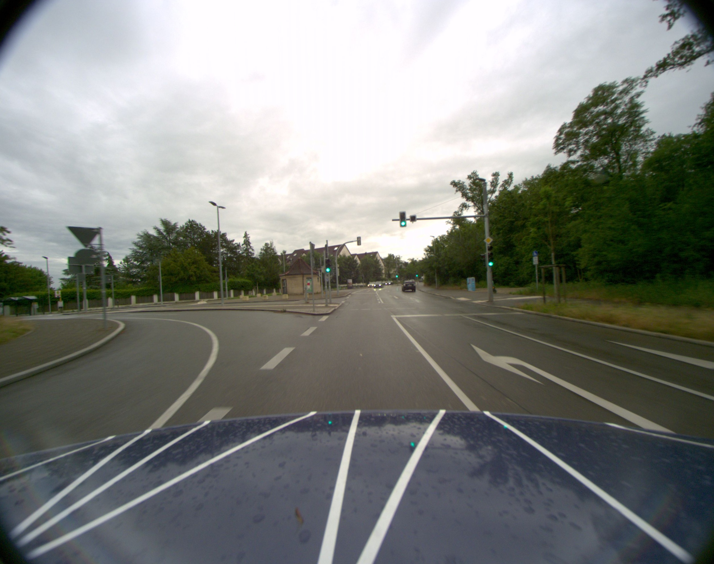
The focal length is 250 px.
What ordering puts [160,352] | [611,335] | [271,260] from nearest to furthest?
[160,352] < [611,335] < [271,260]

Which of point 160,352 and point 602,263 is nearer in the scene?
point 160,352

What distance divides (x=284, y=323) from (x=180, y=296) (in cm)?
3900

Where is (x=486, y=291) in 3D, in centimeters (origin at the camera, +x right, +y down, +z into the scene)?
(1234, 66, 2415)

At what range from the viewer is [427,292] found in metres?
31.6

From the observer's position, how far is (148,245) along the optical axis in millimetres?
54088

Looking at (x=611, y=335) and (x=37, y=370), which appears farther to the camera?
(x=611, y=335)

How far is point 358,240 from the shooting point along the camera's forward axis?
97.3 feet

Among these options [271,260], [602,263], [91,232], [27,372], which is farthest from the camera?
[271,260]

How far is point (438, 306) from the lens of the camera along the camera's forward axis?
53.1 feet

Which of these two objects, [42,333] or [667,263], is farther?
[667,263]

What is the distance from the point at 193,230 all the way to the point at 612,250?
67966 mm

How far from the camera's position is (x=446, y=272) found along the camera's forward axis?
35477 millimetres

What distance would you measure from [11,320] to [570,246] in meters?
34.0

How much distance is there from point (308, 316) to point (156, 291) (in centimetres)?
3970

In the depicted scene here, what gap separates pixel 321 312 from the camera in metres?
13.6

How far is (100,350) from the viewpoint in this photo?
6.88 metres

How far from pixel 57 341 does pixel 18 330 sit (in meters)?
2.11

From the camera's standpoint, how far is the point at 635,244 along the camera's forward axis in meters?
12.7

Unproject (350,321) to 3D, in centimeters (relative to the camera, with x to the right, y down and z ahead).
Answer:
(-34, 161, 1106)

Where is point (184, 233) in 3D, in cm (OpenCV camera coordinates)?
(-3511, -1038, 5057)

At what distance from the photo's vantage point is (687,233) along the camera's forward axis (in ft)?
37.2

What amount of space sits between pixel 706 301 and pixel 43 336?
78.3 ft
